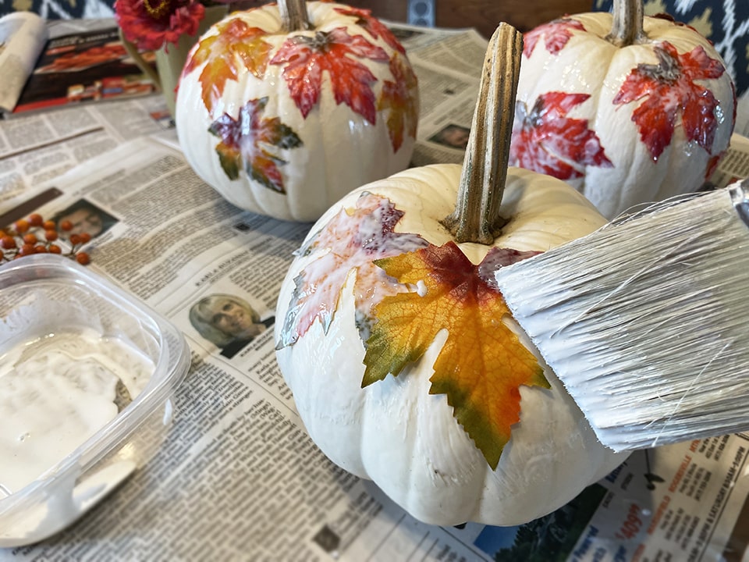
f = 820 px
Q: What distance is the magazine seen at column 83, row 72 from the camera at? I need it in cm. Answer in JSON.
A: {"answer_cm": 67.9}
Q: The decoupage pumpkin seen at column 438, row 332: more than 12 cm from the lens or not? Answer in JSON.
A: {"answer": true}
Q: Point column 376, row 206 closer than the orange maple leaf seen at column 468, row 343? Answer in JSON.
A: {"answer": false}
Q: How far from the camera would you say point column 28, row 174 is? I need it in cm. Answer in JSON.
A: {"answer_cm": 54.6}
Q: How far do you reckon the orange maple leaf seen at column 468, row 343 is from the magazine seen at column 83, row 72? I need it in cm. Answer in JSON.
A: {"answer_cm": 52.4}
